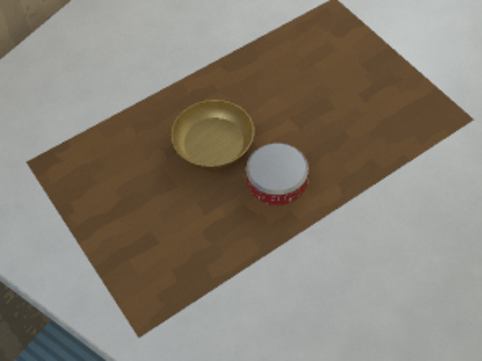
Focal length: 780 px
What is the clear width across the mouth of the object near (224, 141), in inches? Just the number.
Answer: 4.5
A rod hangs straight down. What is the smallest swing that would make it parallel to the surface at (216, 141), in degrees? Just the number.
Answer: 90
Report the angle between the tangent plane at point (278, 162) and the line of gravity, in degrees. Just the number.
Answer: 90
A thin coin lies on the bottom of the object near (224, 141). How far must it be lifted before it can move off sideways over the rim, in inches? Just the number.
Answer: 0.9
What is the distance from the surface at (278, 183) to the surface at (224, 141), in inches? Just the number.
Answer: 4.8
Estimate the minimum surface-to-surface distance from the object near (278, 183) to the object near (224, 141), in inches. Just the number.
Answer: 0.4
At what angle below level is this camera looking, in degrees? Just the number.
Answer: 57
